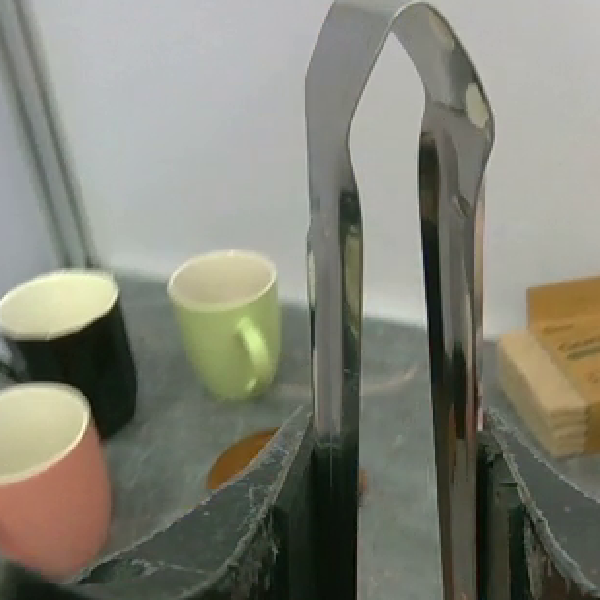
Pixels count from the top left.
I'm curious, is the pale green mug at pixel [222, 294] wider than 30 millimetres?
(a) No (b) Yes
(b) Yes
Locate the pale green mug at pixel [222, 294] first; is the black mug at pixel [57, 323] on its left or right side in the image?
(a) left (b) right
(a) left
